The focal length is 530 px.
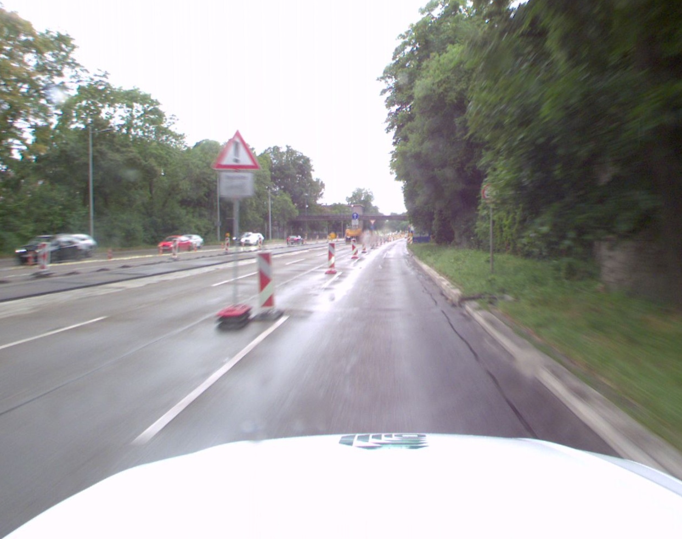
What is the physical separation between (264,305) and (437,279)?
7993mm

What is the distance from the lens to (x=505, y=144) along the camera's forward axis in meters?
7.48

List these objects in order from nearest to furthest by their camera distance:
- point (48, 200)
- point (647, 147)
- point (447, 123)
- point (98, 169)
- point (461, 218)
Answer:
point (647, 147) → point (447, 123) → point (461, 218) → point (48, 200) → point (98, 169)

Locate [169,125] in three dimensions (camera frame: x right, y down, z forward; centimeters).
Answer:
(-1861, -1578, 5897)

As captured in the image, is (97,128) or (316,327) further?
(97,128)

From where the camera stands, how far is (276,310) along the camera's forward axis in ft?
33.5

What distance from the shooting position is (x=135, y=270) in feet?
76.8

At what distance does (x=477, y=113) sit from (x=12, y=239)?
37.0 meters

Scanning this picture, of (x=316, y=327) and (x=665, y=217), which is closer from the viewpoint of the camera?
(x=665, y=217)

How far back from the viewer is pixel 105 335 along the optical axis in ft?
28.5

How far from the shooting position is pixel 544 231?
854 cm

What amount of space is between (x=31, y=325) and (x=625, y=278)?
415 inches

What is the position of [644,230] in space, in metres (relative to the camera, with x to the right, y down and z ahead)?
(5.34, -0.67, 8.95)

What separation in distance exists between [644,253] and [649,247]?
150 mm

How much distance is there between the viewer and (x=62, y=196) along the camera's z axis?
43.8 m

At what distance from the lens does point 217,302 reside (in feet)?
41.1

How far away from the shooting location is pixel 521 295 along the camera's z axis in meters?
11.4

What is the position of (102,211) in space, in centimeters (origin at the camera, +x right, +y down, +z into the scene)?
(-2046, -516, 4750)

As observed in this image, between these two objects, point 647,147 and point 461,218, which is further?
point 461,218

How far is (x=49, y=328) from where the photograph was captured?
9.23 meters

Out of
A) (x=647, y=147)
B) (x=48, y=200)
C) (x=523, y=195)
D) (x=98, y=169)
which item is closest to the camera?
(x=647, y=147)

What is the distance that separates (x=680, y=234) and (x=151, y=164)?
153ft

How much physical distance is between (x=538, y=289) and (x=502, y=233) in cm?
1104
